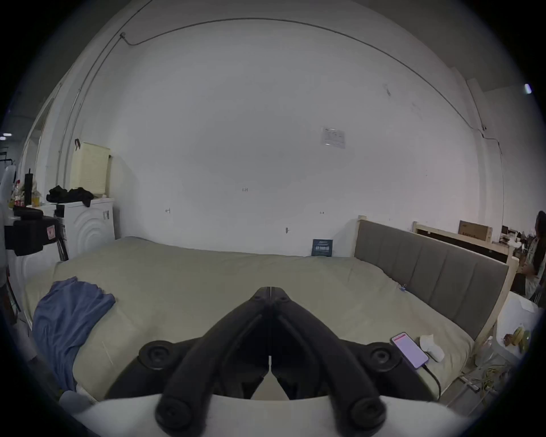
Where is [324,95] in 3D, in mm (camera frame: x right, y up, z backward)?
(451, 1086, -1109)

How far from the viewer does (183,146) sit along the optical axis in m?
1.09

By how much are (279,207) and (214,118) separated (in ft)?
2.94

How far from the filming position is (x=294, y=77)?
106.8 centimetres

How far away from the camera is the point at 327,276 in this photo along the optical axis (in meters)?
0.84

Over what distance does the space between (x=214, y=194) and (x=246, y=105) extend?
769 mm

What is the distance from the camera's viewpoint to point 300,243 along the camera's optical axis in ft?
4.10

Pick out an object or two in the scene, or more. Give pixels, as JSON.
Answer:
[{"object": "blue short-sleeved shirt", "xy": [68, 315]}]

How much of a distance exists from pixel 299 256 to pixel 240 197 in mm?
649

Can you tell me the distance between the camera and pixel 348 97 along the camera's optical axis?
1.12 m

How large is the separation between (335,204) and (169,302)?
125.5 cm

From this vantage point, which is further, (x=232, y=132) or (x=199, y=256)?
(x=232, y=132)

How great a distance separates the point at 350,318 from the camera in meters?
0.48

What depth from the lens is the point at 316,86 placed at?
109.1 cm

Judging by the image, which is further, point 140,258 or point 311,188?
point 311,188

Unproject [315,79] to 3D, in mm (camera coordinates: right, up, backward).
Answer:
(385, 1263, -1080)

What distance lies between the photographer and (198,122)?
107.8 cm

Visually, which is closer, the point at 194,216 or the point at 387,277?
the point at 387,277
